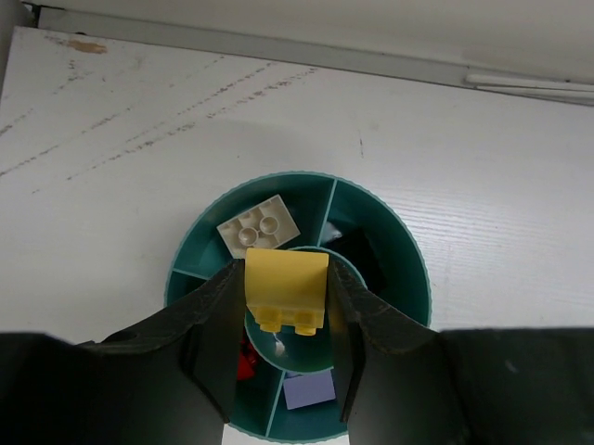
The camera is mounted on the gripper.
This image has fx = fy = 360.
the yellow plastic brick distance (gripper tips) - 1cm.
